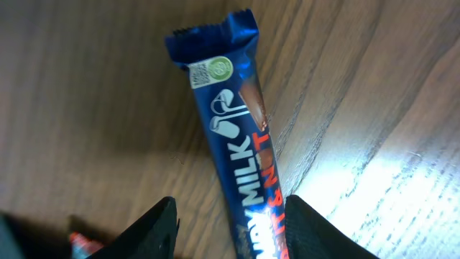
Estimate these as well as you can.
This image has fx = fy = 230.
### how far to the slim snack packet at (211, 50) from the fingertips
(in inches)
2.7 inches in a straight line.

